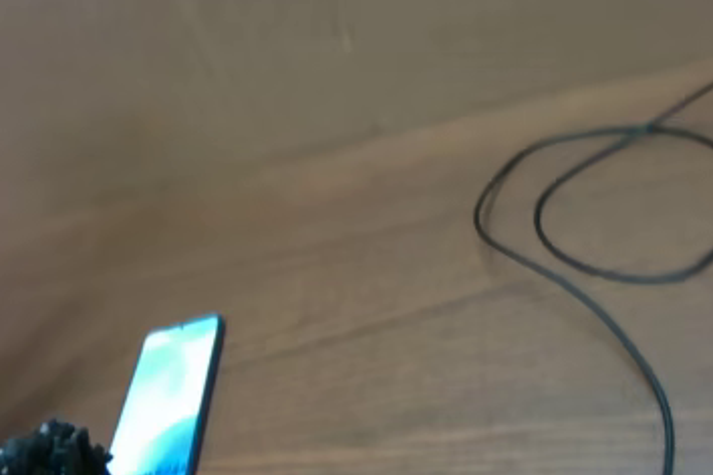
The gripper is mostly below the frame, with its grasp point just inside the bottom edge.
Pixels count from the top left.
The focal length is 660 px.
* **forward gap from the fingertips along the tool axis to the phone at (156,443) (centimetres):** 28.9
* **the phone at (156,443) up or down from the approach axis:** down
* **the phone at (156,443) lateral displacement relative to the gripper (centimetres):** 19.4 left
